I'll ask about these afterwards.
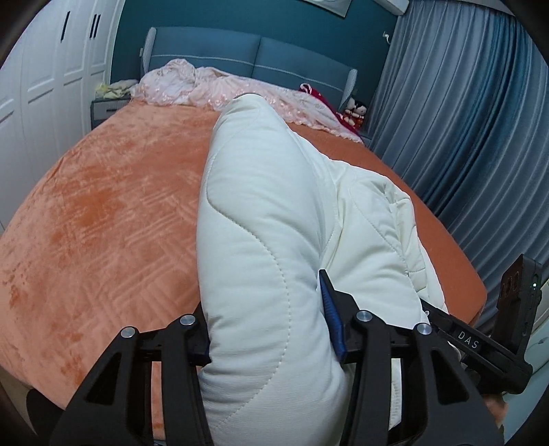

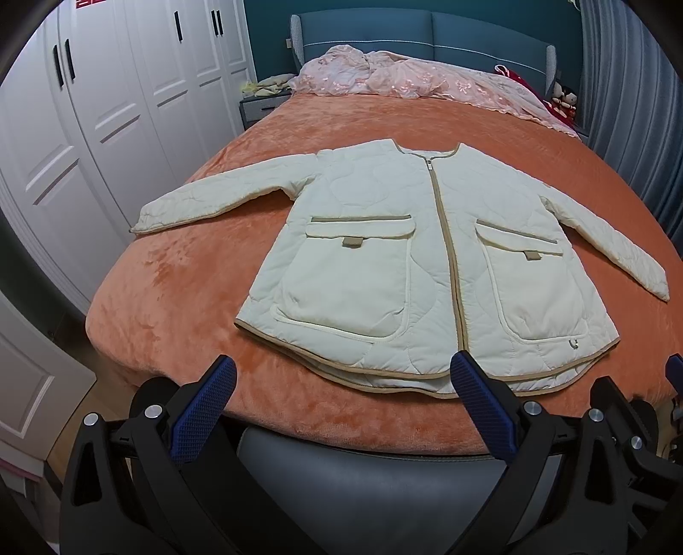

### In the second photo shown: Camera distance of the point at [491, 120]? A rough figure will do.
Approximately 870 millimetres

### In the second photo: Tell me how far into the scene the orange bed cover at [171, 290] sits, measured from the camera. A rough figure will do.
Approximately 372 millimetres

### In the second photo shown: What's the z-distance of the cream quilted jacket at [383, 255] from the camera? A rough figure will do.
Approximately 357 millimetres

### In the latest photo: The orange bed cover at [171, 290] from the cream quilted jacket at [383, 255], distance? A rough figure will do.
Approximately 340 millimetres

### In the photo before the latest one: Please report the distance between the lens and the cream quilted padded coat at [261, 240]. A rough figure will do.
Approximately 104 millimetres

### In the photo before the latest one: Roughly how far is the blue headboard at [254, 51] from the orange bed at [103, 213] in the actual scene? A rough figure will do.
Approximately 1724 millimetres

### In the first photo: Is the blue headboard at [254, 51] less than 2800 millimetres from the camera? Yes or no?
Yes

